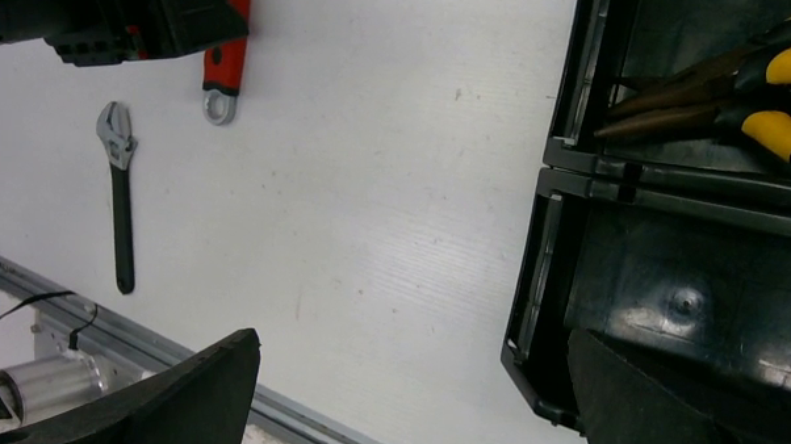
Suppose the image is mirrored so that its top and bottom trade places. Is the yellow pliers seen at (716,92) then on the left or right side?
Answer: Right.
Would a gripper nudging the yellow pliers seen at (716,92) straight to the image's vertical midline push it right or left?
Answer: Left.
